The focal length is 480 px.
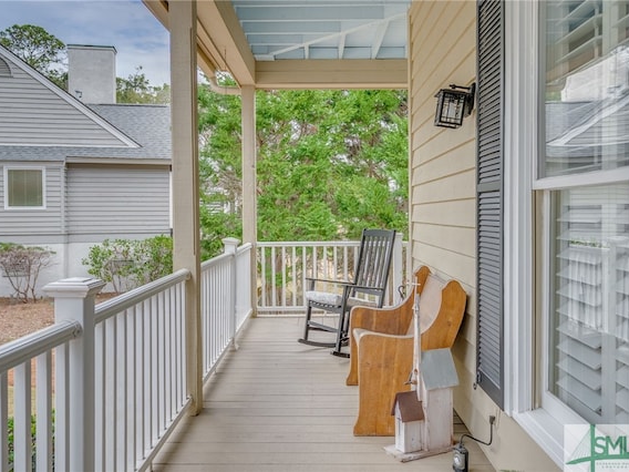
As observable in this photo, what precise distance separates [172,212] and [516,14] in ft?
6.93

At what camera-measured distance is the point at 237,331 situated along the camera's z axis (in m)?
4.90

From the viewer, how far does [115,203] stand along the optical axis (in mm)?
3977

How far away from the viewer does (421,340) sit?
8.64 feet

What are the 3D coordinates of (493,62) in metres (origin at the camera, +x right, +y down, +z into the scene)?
(0.81, -0.78, 2.16)

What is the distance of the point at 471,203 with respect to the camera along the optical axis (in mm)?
2561

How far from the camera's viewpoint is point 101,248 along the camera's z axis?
10.7 ft

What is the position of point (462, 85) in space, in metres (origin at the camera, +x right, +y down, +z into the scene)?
(0.85, -0.86, 2.74)

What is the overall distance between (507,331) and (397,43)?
4.25 meters

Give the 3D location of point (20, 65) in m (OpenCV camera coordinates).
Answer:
(-1.51, -0.87, 2.50)

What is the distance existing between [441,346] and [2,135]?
8.37 feet

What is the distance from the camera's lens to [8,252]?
223 centimetres

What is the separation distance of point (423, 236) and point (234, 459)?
2.24 meters

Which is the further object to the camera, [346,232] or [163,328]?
[346,232]

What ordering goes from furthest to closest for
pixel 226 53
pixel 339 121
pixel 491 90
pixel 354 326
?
pixel 339 121, pixel 226 53, pixel 354 326, pixel 491 90

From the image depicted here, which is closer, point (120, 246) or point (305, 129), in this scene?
point (120, 246)

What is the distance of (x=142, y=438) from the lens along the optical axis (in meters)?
2.16

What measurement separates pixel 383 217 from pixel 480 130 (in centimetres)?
651

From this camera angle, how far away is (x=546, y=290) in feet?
6.17

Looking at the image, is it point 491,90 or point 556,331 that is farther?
point 491,90

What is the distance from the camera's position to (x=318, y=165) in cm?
871

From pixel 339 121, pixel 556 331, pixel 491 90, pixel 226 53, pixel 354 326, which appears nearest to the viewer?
pixel 556 331

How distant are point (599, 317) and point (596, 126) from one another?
599 millimetres
